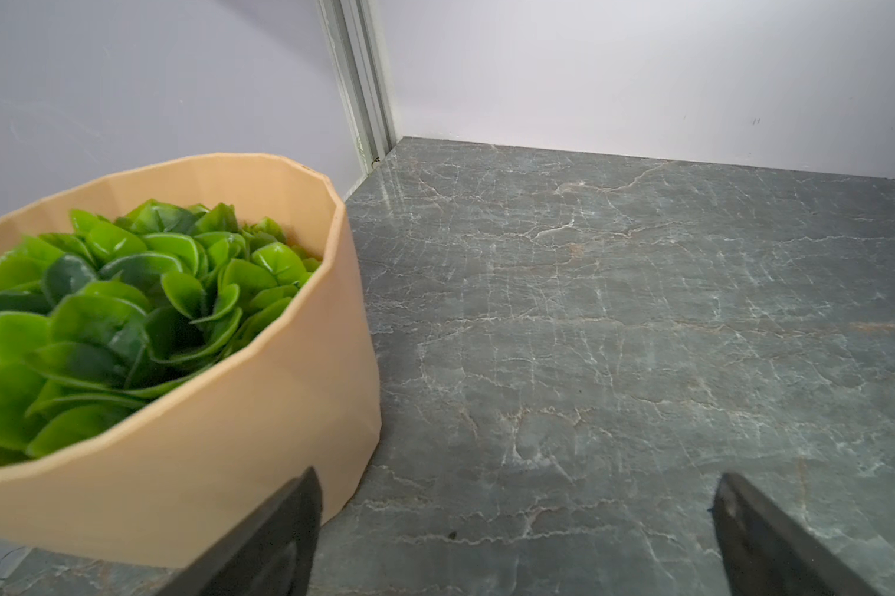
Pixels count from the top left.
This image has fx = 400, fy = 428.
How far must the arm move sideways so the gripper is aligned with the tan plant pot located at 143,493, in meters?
0.091 m left, more or less.
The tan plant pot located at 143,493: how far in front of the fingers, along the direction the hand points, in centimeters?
About 0.6 cm.
